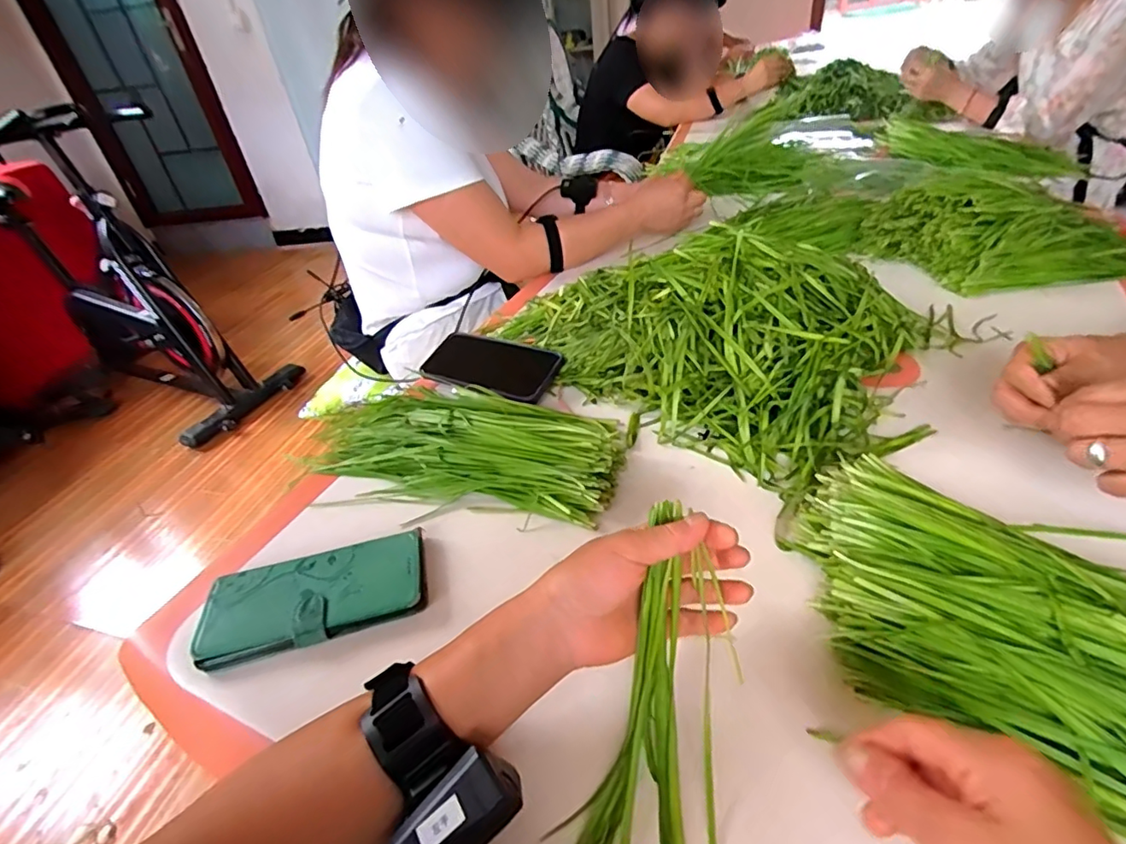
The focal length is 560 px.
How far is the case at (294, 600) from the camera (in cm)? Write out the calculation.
Edge pixels: (194, 631), (425, 570)
Physical size ≈ 18.4 cm
Apparent size = √((425 − 194)² + (631 − 570)²) = 239 px
Distance = focal length × physical size / apparent size = 560 × 18.4 / 239 = 43.1 cm
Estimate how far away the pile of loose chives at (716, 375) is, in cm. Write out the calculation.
Edge pixels: (570, 283), (870, 446)
Physical size ≈ 37.2 cm
Apparent size = √((870 − 570)² + (446 − 283)²) = 341 px
Distance = focal length × physical size / apparent size = 560 × 37.2 / 341 = 61.1 cm
